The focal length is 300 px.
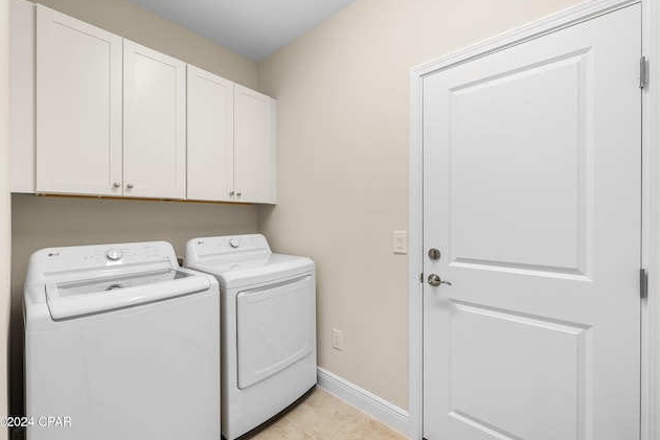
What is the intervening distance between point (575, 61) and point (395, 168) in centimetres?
85

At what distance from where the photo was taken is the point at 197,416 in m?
1.40

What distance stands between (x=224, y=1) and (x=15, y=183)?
1516 mm

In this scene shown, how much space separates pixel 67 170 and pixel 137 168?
0.30 metres

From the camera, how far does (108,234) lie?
1816 mm

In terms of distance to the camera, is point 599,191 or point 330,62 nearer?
point 599,191

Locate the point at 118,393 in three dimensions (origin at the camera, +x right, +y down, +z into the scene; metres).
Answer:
(-0.83, 0.68, 1.16)

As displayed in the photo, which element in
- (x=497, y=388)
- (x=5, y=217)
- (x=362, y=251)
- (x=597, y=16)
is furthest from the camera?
(x=362, y=251)

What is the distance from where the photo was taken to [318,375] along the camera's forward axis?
2088 millimetres

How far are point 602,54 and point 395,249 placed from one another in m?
1.16

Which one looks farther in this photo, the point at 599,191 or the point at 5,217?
the point at 599,191

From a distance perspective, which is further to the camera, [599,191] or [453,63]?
[453,63]

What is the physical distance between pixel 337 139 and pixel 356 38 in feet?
2.05

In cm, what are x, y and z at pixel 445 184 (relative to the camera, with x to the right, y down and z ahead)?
(58, -18, 148)

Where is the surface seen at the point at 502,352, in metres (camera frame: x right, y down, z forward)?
(0.78, 0.60, 1.33)

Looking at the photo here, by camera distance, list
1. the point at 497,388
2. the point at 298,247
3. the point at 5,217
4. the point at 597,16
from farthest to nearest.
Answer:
the point at 298,247 > the point at 497,388 > the point at 597,16 > the point at 5,217

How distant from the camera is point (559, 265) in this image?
1192mm

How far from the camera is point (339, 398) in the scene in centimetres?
195

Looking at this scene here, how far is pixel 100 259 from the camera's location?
1568 millimetres

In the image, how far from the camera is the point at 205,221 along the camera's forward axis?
7.48ft

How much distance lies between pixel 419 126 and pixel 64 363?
70.9 inches

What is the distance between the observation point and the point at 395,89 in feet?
5.44

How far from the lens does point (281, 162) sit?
7.71 ft
